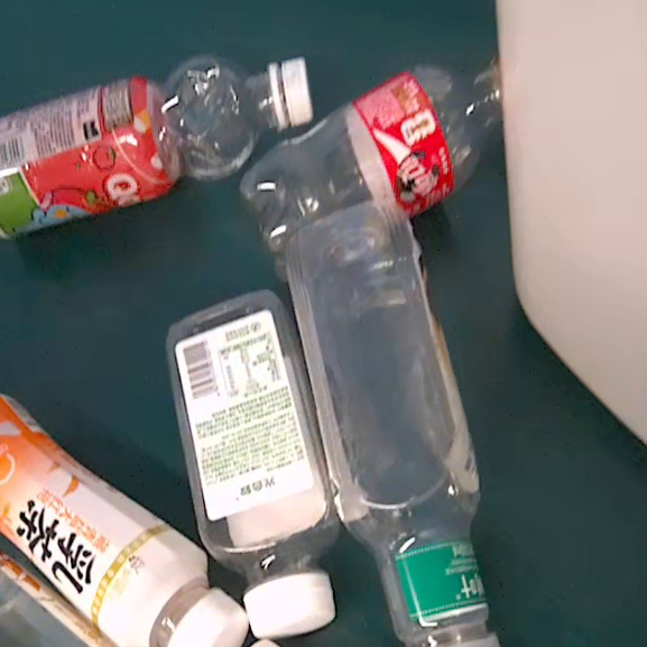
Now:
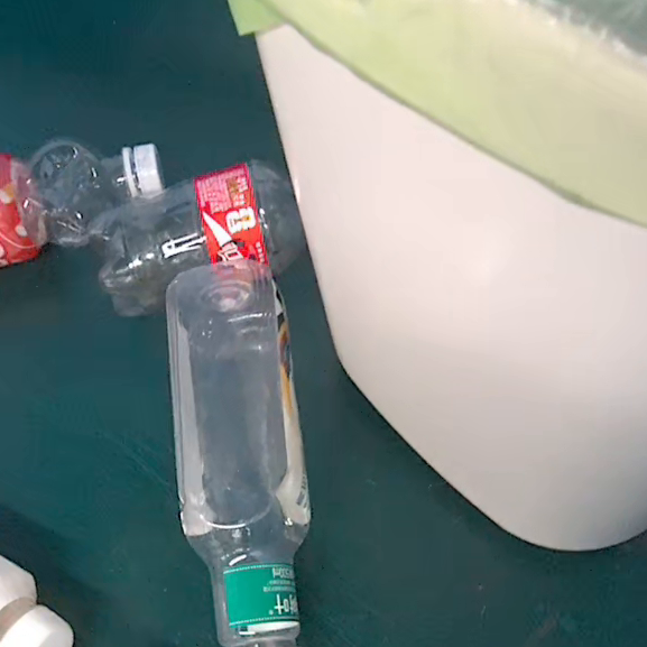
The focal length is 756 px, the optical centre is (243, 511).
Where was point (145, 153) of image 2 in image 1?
[294, 68]
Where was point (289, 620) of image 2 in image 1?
[477, 604]
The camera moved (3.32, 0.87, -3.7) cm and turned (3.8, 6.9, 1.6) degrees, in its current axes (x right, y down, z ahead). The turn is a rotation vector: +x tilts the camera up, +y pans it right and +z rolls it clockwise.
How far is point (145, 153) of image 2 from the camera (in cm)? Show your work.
In image 1: (294, 68)
Lens distortion: small, but non-square pixels can throw off triangulation
Depth by eye ≈ 46.3 cm
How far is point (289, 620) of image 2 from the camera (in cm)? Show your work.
In image 1: (477, 604)
Lens distortion: small, but non-square pixels can throw off triangulation
Depth by eye ≈ 35.6 cm
